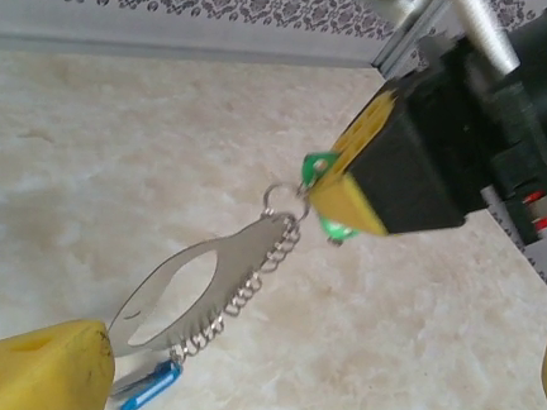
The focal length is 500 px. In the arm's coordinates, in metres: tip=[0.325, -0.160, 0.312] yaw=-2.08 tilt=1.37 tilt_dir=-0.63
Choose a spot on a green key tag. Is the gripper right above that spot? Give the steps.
Green key tag: at (317, 163)
Going straight down, the gripper lands: below the picture
Offset right in the picture: about 0.027 m
Offset up in the picture: about 0.132 m
Picture right, in the arm's axes = (cos(yaw), sin(yaw)) = (cos(-2.08), sin(-2.08)) = (-0.487, -0.873)
Picture up, in the arm's axes = (-sin(yaw), cos(yaw)) = (0.873, -0.487)
Move = offset right * picture right + offset up * picture up = 0.027 * (-0.487, -0.873) + 0.132 * (0.873, -0.487) = (0.102, -0.088) m
Target = tip + move = (0.325, -0.160) + (0.102, -0.088) = (0.427, -0.248) m
Length of the move = sqrt(0.102^2 + (-0.088)^2) = 0.135 m
Lined up (within 0.02 m)? 0.135 >= 0.02, so no
